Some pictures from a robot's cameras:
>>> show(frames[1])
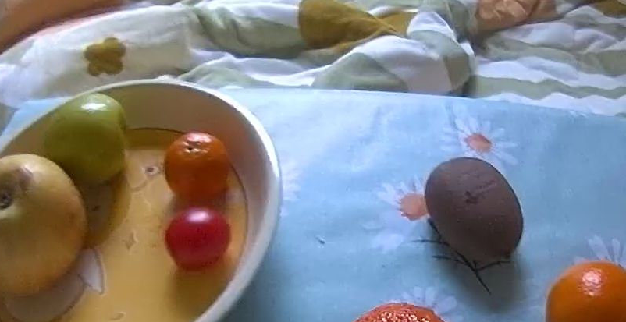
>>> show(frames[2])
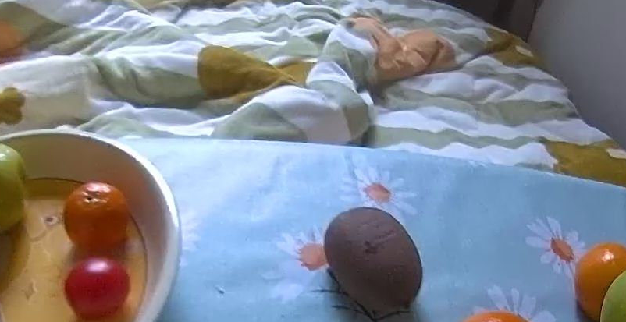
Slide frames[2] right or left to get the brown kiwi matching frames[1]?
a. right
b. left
a
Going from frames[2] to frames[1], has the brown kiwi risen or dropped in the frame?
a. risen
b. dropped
a
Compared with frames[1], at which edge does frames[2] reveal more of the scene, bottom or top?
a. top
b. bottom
a
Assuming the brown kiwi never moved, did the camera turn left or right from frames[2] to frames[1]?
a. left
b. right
a
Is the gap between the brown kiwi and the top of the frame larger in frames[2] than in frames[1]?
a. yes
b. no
a
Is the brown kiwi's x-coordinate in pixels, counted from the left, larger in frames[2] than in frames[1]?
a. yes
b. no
b
